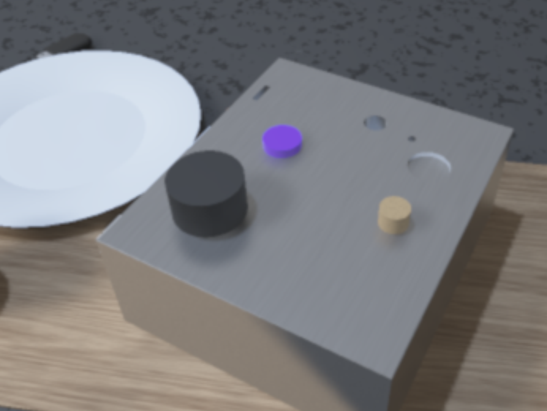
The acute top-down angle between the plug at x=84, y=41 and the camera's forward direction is 45 deg.
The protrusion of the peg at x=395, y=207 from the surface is 1.2 centimeters.
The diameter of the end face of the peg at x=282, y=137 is 2.4 centimeters.
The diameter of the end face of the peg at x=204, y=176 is 4.3 centimeters.
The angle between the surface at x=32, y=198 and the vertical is 73 deg.
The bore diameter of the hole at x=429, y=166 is 2.6 centimeters.
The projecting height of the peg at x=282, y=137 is 0.6 centimeters.
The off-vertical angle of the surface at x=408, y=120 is 90 deg.
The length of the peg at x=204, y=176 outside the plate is 2.5 centimeters.
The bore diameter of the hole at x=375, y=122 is 1.5 centimeters.
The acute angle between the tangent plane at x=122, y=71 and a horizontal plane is 11 deg.
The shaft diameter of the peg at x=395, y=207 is 1.7 centimeters.
